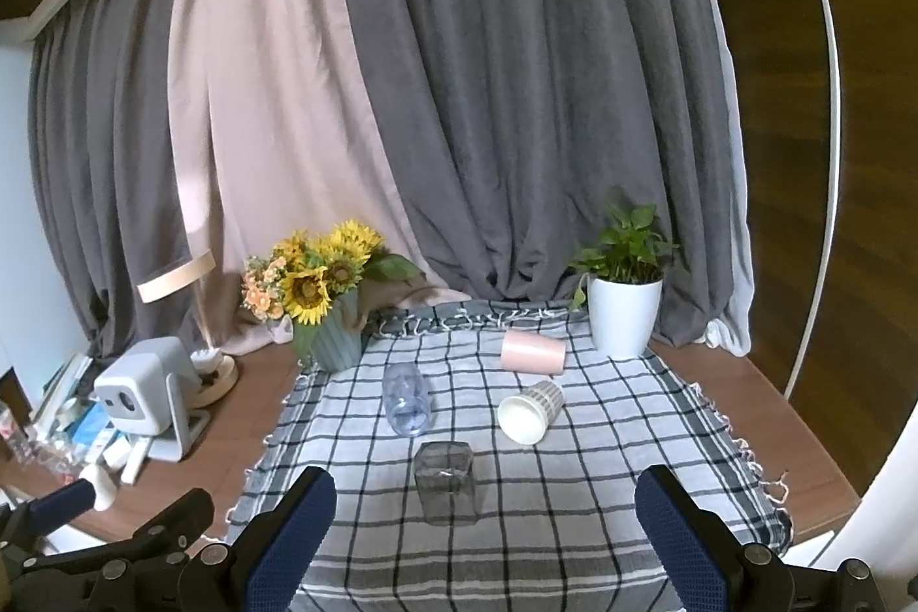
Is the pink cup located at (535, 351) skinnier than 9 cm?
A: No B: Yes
B: Yes
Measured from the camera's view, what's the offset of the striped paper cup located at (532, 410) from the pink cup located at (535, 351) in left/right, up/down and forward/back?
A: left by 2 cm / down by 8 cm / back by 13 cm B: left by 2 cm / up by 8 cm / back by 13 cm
A: left by 2 cm / down by 8 cm / back by 13 cm
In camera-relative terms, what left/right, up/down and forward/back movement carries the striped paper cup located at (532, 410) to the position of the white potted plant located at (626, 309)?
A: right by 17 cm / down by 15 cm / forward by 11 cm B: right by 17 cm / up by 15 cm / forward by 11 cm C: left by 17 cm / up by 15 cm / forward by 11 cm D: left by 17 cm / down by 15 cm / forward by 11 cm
B: right by 17 cm / up by 15 cm / forward by 11 cm
